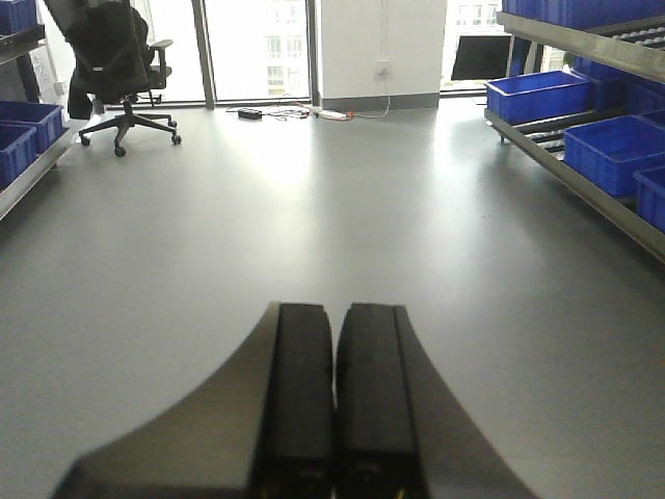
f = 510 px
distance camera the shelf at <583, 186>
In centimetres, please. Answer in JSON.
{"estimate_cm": 205.7}
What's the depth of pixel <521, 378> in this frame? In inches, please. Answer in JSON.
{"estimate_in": 55.8}
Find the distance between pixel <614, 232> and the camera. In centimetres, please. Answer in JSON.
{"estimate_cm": 209.6}
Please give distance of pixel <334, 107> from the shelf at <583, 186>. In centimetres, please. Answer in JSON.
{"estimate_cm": 206.8}
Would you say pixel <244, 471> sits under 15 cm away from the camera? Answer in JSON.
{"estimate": true}
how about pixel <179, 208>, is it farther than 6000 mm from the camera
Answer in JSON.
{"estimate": false}
